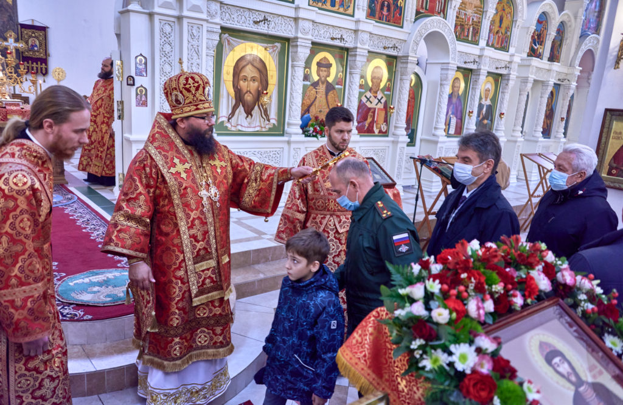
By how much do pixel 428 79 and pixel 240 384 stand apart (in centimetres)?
878

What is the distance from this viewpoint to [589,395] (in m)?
1.26

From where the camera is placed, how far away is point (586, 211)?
9.62 feet

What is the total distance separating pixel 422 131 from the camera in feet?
34.3

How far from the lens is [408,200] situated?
8.87 m

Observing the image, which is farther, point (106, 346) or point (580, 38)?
point (580, 38)

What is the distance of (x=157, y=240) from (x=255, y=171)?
2.59 feet

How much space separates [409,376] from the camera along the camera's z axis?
131cm

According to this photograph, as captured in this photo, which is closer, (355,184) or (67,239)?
(355,184)

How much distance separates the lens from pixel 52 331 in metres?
1.93

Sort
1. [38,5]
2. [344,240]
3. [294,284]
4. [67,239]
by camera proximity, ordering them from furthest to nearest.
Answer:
[38,5], [67,239], [344,240], [294,284]

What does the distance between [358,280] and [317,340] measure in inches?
14.5

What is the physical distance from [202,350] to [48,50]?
13.5 m

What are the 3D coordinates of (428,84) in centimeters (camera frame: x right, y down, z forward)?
(276, -280, 1016)

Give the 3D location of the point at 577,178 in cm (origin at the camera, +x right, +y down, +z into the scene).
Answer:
(189, -17, 304)

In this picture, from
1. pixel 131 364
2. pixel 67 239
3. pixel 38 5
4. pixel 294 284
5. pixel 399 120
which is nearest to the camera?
pixel 294 284

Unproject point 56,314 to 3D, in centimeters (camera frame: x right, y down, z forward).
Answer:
(-120, 53, 202)

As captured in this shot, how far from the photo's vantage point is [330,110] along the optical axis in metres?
3.40

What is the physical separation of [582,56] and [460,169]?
14873 mm

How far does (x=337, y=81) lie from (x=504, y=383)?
7.62 meters

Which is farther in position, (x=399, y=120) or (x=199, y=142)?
(x=399, y=120)

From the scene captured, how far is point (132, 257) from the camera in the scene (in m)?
2.29

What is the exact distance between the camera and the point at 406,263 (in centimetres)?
206
